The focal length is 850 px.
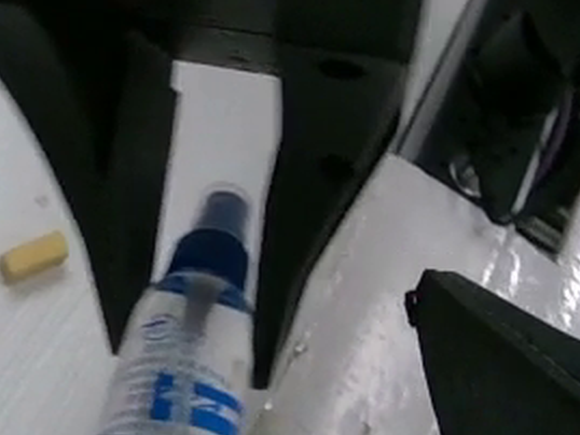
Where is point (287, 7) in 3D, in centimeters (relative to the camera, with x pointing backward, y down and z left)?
(-12.5, -3.1, 0.1)

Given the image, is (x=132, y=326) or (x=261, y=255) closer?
(x=261, y=255)

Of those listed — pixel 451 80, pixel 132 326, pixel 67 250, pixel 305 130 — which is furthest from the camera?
pixel 451 80

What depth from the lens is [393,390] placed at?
48.3cm

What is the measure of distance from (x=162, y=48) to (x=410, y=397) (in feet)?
1.094

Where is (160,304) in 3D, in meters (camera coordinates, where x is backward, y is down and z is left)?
(-0.200, 0.021, 0.031)

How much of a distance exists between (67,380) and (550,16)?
13.01 inches

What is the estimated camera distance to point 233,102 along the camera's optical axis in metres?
0.511

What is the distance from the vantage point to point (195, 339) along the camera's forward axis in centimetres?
19.0

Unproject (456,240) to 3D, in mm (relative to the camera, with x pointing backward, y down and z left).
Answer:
(-536, 14, -101)

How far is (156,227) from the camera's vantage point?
21.4 centimetres

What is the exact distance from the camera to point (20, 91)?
0.518 ft

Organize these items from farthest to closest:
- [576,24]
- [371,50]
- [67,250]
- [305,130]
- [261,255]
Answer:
1. [576,24]
2. [67,250]
3. [261,255]
4. [305,130]
5. [371,50]

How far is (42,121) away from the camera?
0.164 meters

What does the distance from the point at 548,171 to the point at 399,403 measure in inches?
7.99

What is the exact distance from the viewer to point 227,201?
9.42 inches

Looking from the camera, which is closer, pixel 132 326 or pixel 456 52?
pixel 132 326

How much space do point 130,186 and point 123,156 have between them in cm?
1.0

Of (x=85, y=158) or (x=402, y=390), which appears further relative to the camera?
(x=402, y=390)

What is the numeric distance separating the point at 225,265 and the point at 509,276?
0.362 metres

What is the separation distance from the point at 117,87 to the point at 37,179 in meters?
0.292

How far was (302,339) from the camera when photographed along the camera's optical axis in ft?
1.553

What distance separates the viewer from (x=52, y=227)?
1.448 feet
